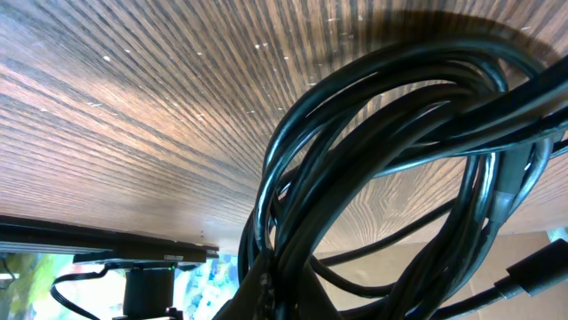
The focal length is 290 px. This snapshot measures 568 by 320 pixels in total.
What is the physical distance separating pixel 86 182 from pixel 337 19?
170 mm

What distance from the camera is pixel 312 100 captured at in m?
0.08

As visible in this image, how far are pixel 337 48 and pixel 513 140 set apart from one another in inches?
2.29

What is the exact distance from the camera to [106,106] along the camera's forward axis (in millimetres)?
100

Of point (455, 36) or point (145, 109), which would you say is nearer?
point (455, 36)

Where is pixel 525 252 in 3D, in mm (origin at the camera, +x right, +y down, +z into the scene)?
(640, 242, 758)

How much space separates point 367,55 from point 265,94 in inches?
1.45

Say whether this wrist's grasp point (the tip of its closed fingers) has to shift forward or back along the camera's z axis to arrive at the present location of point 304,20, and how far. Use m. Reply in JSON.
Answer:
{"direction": "back", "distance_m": 0.024}

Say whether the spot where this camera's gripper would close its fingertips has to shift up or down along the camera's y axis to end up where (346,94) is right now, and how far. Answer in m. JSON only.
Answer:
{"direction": "up", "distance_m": 0.053}

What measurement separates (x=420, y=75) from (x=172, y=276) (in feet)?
1.38

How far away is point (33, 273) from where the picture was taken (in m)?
1.02

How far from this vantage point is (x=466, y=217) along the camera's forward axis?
107mm

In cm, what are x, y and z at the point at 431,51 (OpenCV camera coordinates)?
(3.9, -2.9, 7.6)

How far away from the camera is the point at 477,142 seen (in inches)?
3.22

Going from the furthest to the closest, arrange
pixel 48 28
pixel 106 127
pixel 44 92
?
1. pixel 106 127
2. pixel 44 92
3. pixel 48 28

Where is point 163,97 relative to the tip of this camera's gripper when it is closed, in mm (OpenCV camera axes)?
(-40, -55, 2)

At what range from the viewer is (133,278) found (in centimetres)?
37.0

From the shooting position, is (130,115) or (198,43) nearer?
(198,43)

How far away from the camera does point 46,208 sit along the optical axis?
8.43 inches

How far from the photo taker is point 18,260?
39.93 inches

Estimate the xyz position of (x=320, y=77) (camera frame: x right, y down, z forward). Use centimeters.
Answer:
(1.2, -2.7, 9.3)

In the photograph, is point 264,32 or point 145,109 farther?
point 145,109

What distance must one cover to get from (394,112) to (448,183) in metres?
0.19

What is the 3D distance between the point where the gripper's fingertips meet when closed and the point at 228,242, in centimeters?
40.2

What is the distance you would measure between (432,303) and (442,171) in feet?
0.39

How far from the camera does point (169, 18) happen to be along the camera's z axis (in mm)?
68

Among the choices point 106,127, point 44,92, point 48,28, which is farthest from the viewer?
point 106,127
